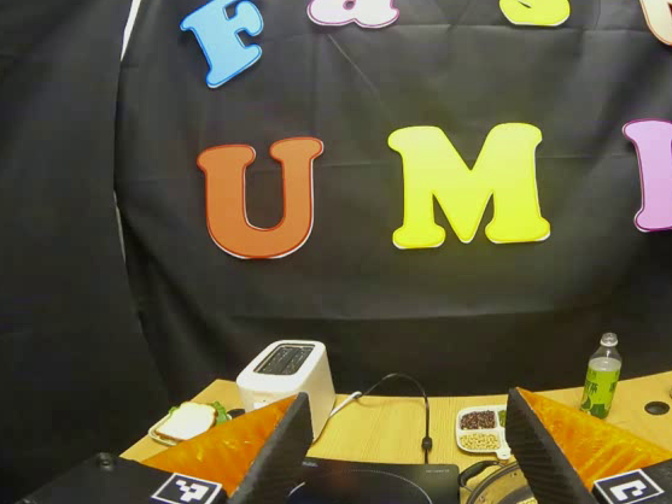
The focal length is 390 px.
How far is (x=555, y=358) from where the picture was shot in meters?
0.768

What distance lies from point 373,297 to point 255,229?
12.83 inches

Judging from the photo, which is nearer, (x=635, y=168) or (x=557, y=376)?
(x=635, y=168)

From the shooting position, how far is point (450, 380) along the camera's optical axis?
82.6cm

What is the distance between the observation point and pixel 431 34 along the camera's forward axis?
0.769 m

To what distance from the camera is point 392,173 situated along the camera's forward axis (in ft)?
2.697

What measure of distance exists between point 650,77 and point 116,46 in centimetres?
151.7

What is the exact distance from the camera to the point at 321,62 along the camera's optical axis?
83.3cm

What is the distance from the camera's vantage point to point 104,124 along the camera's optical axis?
2.890 feet

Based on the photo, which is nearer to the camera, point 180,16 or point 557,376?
point 557,376

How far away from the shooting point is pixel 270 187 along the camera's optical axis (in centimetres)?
88.3

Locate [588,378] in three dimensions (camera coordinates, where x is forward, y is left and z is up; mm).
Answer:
(531, -421, -261)

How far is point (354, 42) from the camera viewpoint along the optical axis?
811mm

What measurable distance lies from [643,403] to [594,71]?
2.883 ft

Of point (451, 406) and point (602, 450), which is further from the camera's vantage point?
point (451, 406)

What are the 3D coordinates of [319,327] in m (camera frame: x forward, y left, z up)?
(0.882, 0.043, -0.198)

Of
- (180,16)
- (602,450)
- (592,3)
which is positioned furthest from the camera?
(180,16)

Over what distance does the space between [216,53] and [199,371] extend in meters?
0.970

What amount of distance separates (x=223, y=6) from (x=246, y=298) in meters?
0.931

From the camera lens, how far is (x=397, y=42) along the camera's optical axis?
0.789 meters

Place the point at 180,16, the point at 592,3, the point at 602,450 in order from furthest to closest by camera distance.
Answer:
1. the point at 180,16
2. the point at 592,3
3. the point at 602,450

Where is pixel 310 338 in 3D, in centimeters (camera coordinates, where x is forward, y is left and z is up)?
(88.8, 6.5, -22.9)

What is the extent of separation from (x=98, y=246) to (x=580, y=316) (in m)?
1.198
